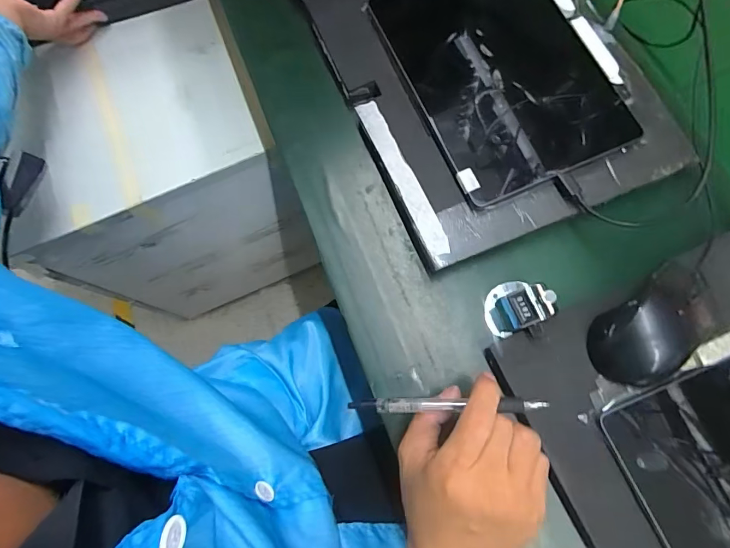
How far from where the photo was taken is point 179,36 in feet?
1.97

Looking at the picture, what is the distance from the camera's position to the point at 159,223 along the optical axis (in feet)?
2.02

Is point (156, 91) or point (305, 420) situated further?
point (156, 91)

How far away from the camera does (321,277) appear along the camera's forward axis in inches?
43.81

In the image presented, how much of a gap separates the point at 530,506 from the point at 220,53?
0.64 m

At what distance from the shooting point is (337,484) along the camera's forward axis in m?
0.51

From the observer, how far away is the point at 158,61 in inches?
23.25

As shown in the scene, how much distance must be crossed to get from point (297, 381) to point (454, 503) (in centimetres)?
31.8

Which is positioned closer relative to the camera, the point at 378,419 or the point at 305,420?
the point at 305,420

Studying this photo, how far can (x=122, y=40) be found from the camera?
0.59 m

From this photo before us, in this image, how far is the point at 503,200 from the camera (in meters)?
0.38

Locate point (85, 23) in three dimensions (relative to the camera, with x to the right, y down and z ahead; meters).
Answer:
(-0.374, -0.335, 0.558)

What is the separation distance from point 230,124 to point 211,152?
4.7cm

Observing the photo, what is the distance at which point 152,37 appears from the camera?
59.6cm

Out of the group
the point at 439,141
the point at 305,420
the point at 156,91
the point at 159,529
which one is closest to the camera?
the point at 159,529

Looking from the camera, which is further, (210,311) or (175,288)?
(210,311)

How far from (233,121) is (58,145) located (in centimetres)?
23.1

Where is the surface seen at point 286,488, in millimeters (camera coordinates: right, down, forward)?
(-73, 198, 395)

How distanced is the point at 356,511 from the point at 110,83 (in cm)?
64.9

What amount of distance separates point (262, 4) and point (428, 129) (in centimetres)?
26.9

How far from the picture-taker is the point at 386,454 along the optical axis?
551 millimetres

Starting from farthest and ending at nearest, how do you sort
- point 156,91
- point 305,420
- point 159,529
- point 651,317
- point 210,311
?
point 210,311 > point 156,91 > point 305,420 > point 651,317 > point 159,529

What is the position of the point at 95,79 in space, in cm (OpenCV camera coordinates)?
(-37.4, -27.0, 57.9)
